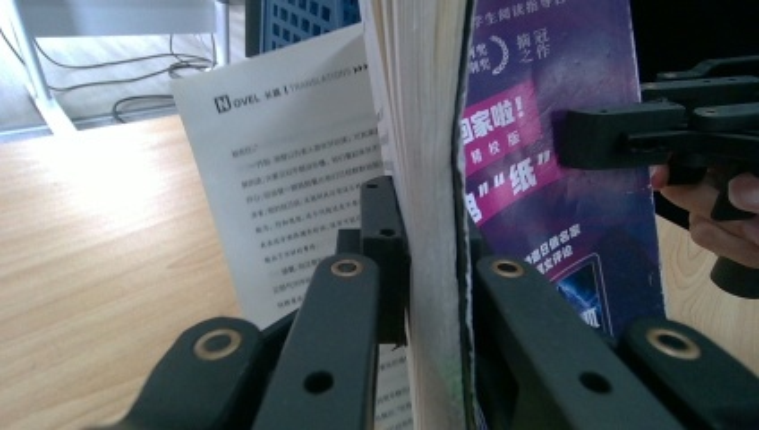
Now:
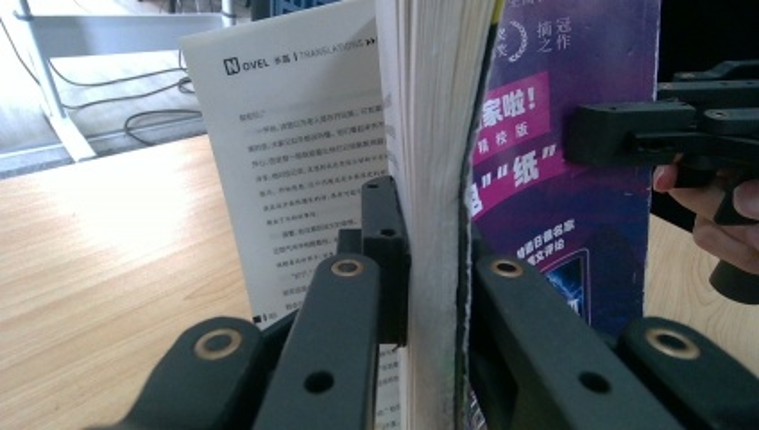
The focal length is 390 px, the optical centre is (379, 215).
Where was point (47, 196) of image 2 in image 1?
[28, 165]
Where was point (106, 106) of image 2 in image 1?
[94, 89]
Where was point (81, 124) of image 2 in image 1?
[67, 107]
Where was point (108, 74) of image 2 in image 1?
[96, 57]
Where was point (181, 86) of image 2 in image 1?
[172, 72]
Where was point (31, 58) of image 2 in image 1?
[16, 38]
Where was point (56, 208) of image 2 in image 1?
[37, 177]
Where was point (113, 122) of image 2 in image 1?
[101, 106]
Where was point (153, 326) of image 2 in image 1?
[134, 293]
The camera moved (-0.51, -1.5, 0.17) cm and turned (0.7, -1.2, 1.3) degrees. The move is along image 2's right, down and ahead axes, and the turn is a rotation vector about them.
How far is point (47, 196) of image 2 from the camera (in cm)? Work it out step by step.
Same point in image 1: (28, 165)
Lens distortion: small
Corrected for the turn = (28, 165) rotated by (-0.7, 1.2, -1.3) degrees = (42, 178)
Disparity in y = 178 - 196 = -18 px
Pixels from centre = 178 - 215 = -37 px
Depth = (focal length · move down - pixels from centre · move ahead) / disparity = (390 · (-1.5) - (-37) · 0.17) / (-18) = (-585 - (-6.29)) / (-18) = -578.71 / (-18) = 32.2 cm
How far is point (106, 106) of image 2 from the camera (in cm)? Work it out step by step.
Same point in image 1: (94, 89)
Lens distortion: small
Corrected for the turn = (94, 89) rotated by (-0.7, 1.2, -1.3) degrees = (105, 102)
Disparity in y = 102 - 106 = -4 px, too small to triangulate
Depth ≈ 165.2 cm
